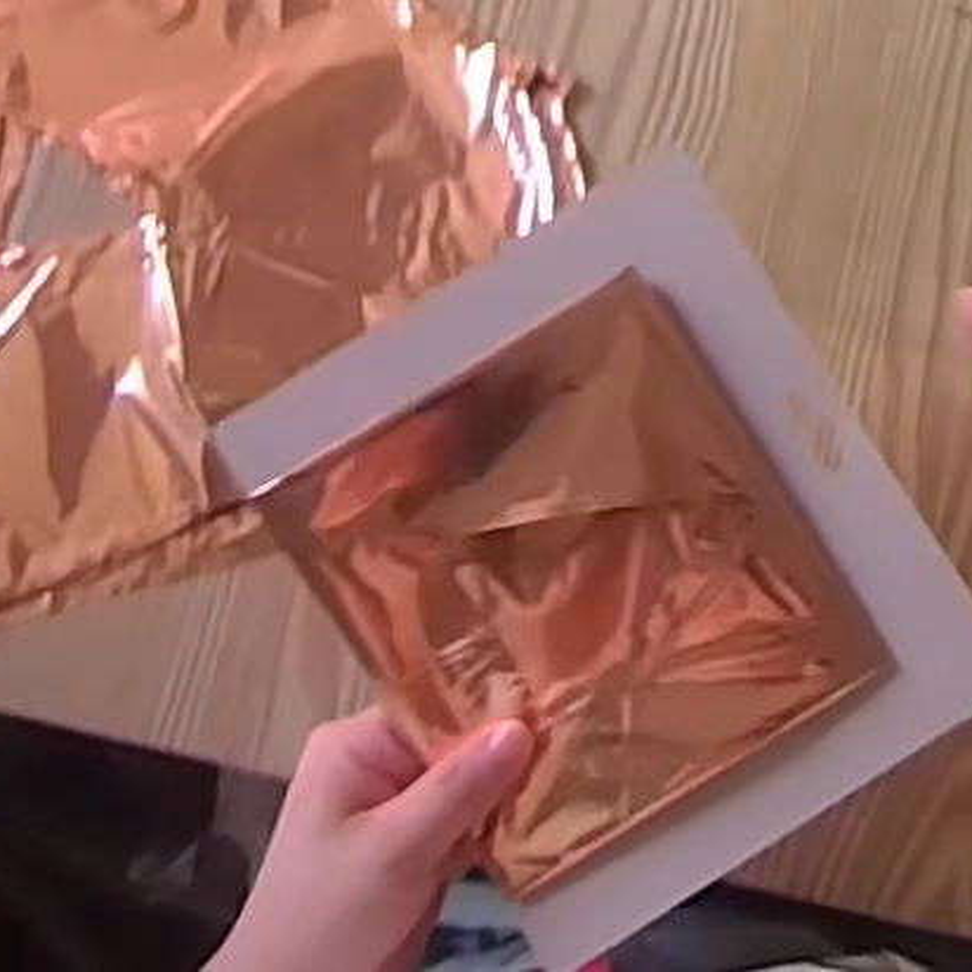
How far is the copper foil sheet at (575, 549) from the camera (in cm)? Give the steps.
Edges: (449, 383), (704, 787)
Physical size ≈ 14.3 cm
Size in pixels = √((704 − 449)² + (787 − 383)²) = 478 px
Focal length ≈ 1460 px
Distance = focal length × physical size ÷ size in pixels = 1460 × 14.3 ÷ 478 = 43.7 cm
